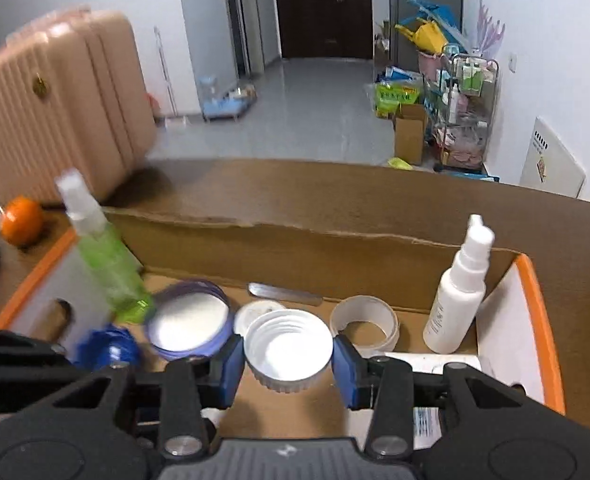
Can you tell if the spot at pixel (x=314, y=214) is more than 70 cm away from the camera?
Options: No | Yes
No
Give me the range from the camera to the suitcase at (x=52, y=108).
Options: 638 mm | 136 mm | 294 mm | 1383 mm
294 mm
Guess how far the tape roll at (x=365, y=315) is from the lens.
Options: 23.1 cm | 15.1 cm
23.1 cm
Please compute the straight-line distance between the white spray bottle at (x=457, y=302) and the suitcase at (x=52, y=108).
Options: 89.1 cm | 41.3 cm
41.3 cm
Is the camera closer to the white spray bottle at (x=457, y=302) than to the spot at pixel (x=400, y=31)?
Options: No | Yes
Yes
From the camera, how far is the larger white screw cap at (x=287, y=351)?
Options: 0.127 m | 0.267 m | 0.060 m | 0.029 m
0.127 m
